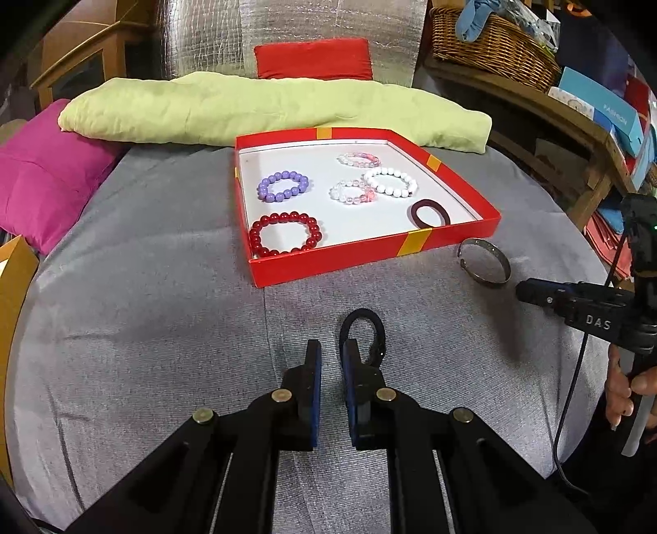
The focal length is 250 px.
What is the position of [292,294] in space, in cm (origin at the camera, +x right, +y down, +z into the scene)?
(-2.6, 1.0, 18.4)

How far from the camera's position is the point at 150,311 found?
0.530ft

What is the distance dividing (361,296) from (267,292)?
6.9 cm

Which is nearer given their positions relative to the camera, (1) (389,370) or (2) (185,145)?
(1) (389,370)

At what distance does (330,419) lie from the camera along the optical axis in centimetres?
13.1

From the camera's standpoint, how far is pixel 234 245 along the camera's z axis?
213 millimetres

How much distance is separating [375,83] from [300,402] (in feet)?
1.984

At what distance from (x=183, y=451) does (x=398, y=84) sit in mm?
1154

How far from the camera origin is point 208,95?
0.291 meters

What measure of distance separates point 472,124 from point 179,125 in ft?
1.870

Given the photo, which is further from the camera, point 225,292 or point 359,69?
point 359,69

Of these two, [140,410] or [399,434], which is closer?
[399,434]

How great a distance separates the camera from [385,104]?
1.340 ft

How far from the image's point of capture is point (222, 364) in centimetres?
14.5

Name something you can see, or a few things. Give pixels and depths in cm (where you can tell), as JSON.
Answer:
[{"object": "pink cushion", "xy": [49, 172]}, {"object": "wicker basket", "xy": [493, 44]}, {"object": "black hair tie", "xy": [363, 311]}, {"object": "maroon hair band", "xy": [414, 214]}, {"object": "red box", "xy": [363, 254], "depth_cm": 19.6}, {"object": "long green cushion", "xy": [267, 106], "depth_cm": 32.1}]

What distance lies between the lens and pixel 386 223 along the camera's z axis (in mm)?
239

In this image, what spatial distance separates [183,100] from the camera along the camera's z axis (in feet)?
0.865

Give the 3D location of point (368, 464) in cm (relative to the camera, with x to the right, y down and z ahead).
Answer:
(2.3, 10.4, 11.5)
